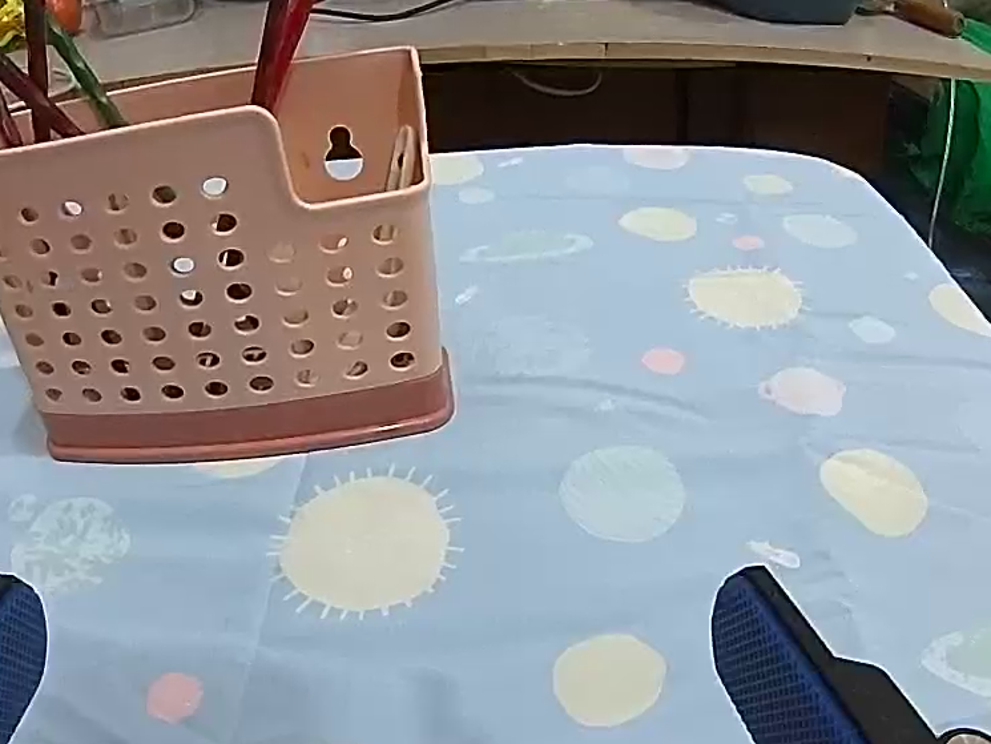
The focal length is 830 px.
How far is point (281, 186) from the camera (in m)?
0.280
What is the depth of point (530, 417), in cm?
33.8
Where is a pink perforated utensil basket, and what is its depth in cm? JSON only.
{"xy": [208, 280], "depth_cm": 30.0}
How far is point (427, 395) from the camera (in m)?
0.339
